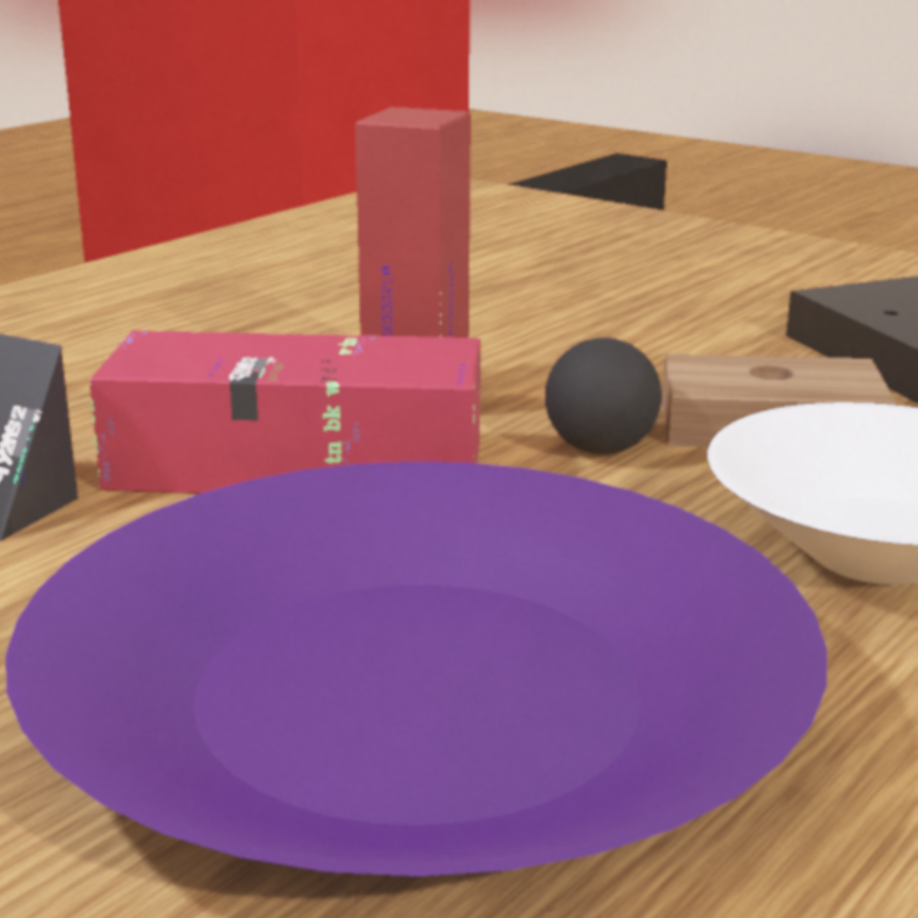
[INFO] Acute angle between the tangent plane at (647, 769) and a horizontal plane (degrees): 24
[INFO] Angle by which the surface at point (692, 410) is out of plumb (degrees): 0
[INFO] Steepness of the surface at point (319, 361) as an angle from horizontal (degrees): 0
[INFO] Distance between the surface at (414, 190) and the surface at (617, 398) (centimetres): 10.1
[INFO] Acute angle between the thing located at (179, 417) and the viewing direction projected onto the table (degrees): 87
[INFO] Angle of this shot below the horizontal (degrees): 23
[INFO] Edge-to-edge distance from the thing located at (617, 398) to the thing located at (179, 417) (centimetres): 2.2
